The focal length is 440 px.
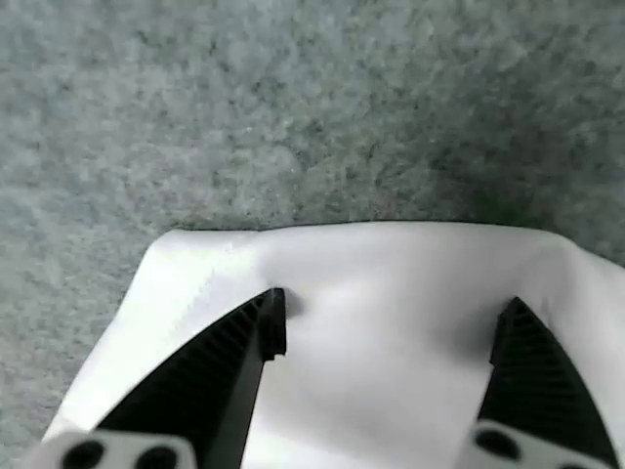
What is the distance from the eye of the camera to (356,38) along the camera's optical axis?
0.294 feet

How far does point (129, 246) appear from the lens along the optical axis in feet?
0.39

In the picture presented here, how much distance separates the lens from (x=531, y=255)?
0.346 ft

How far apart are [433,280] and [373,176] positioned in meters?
0.03

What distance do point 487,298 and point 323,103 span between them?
2.47 inches

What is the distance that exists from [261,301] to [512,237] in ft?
0.21

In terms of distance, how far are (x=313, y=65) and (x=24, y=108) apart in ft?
0.21

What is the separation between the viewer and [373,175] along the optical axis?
0.348 ft

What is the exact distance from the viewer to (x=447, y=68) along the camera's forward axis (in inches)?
3.61

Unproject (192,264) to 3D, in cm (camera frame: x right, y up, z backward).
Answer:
(-2.8, -0.9, -11.6)

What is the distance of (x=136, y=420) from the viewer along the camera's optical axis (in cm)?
8.1

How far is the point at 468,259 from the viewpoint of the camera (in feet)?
0.35

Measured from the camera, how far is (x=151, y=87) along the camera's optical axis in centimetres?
9.6

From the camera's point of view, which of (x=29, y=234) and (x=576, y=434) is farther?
(x=29, y=234)

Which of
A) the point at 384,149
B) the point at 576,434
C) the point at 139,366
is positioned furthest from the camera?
the point at 139,366

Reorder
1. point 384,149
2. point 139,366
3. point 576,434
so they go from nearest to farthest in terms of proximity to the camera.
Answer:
point 576,434 → point 384,149 → point 139,366

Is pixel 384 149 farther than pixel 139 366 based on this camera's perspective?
No

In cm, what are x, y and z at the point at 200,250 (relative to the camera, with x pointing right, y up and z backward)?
(-2.6, -0.5, -11.5)

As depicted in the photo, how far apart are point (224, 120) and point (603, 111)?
3.22 inches

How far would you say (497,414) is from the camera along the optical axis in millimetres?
81

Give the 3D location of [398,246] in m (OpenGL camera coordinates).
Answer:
(0.024, -0.004, -0.108)

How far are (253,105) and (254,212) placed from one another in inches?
1.08

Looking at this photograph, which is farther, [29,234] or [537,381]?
[29,234]
